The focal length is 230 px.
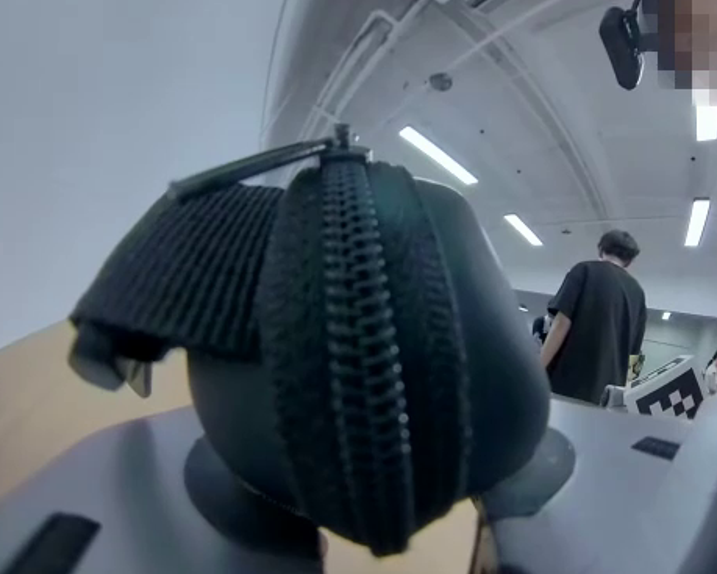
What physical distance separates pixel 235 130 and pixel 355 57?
44.42 inches

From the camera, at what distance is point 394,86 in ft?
7.916

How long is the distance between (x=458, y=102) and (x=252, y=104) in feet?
8.158

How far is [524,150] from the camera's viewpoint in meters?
2.526

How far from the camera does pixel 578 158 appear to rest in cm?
188.4

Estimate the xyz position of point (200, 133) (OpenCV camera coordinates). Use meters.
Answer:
(-0.689, -0.631, 0.796)

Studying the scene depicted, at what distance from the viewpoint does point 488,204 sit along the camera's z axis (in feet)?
14.046

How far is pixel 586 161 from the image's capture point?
1.923m

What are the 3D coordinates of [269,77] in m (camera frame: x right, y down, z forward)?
(-0.620, -1.350, 1.174)

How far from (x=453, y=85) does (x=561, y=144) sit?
1492mm

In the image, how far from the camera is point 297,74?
188.6cm

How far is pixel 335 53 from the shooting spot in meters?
1.966

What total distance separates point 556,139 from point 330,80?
2.617 metres

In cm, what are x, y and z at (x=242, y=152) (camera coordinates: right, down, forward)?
(-96.3, -107.0, 166.3)

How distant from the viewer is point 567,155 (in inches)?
78.98

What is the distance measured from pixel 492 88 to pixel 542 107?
612 mm

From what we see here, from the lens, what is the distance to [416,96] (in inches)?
72.86

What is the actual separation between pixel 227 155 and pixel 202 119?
65.9cm
